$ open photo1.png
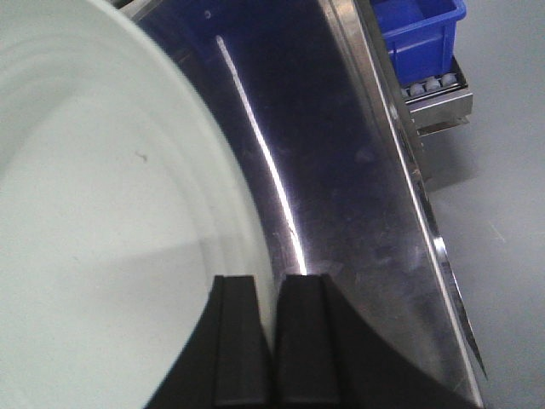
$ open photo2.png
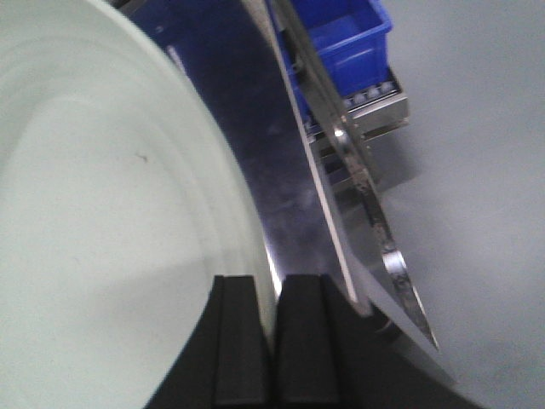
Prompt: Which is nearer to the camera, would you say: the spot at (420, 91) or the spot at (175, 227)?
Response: The spot at (175, 227)

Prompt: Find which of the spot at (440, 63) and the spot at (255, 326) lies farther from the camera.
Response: The spot at (440, 63)

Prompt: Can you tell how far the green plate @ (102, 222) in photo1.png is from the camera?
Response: About 151 mm

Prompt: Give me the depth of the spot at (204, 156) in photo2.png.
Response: About 125 mm

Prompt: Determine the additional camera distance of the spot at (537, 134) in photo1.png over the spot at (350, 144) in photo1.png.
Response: About 724 mm

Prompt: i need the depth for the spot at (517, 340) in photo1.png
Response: About 941 mm

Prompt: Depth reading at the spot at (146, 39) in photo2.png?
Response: About 116 mm

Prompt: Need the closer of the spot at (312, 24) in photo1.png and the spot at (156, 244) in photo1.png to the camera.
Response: The spot at (156, 244) in photo1.png

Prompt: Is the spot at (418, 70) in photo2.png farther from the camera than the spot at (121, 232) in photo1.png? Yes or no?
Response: Yes

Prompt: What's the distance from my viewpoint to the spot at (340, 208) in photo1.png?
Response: About 311 mm

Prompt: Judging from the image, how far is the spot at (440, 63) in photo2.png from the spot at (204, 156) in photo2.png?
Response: About 1386 mm

